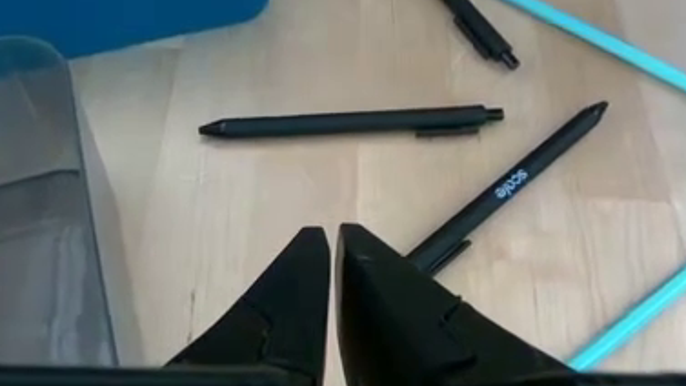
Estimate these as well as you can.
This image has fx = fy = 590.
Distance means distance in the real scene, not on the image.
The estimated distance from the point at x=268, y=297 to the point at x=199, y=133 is 216mm.
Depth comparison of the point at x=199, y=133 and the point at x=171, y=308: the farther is the point at x=199, y=133.
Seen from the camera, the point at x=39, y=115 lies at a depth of 227mm.
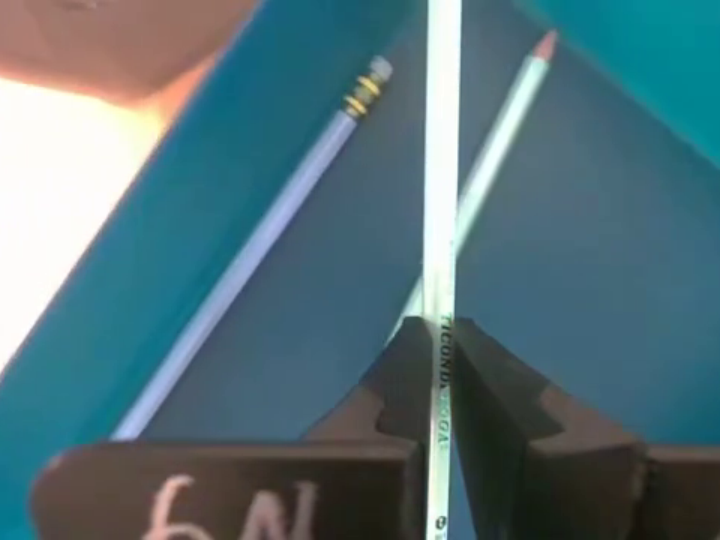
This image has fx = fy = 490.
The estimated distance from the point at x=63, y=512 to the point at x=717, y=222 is 172mm.
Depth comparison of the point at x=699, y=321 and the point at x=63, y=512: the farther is the point at x=699, y=321.
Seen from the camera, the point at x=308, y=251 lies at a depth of 152mm.
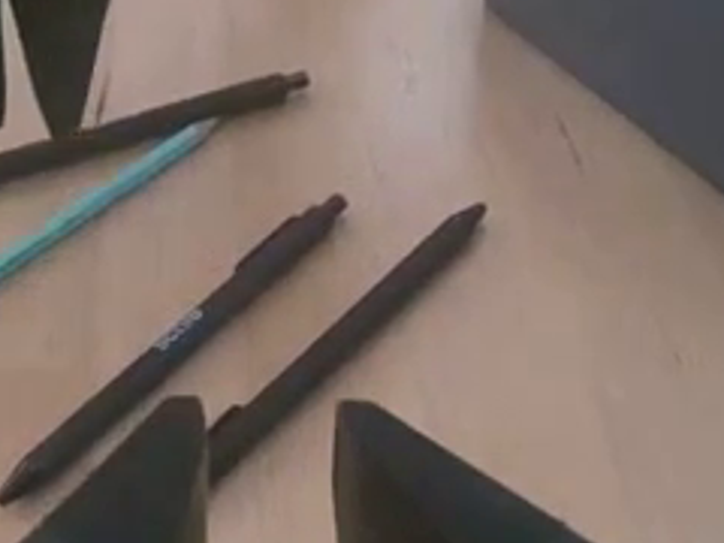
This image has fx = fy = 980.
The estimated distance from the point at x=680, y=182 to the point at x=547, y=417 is 102mm.
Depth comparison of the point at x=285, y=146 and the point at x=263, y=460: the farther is the point at x=285, y=146.
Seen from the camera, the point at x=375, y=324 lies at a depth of 296mm.
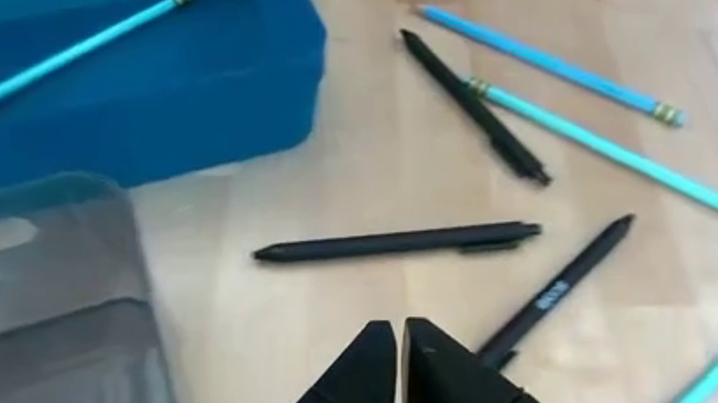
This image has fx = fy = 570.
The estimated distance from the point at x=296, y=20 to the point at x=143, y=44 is 117mm.
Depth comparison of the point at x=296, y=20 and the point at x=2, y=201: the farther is the point at x=296, y=20.
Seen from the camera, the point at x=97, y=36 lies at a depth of 370mm.
